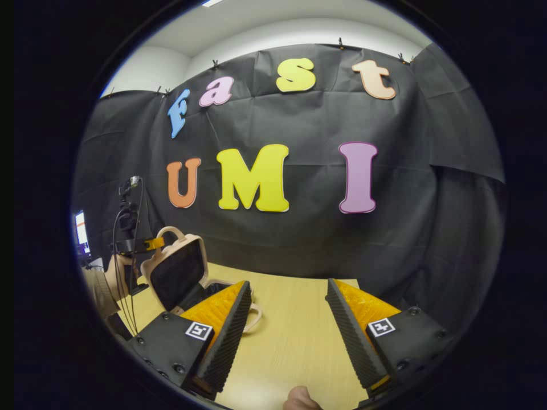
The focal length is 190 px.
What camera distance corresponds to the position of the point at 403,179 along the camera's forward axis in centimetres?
63.7

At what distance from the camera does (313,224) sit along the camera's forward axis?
75.3 cm

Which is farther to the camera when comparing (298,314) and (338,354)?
(298,314)

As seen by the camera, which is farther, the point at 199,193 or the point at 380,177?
the point at 199,193

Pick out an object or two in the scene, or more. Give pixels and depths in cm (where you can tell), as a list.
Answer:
- yellow wooden table (293, 347): 41.8 cm
- screen (81, 230)

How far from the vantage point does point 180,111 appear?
0.925 m

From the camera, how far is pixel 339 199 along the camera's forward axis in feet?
2.326

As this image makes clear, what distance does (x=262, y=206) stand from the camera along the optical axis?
2.631ft

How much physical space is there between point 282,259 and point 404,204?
0.621 meters

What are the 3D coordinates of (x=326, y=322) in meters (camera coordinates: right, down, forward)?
(0.186, 0.476, 0.528)

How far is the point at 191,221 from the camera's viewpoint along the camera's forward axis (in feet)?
3.224

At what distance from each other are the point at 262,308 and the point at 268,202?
501 mm

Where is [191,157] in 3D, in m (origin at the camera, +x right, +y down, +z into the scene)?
(-0.451, -0.305, 0.935)

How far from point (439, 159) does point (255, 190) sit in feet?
2.844

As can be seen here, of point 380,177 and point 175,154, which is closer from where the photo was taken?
point 380,177

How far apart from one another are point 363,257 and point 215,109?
1.079 meters

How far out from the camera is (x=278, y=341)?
1.476 ft

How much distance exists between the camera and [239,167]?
2.624 feet
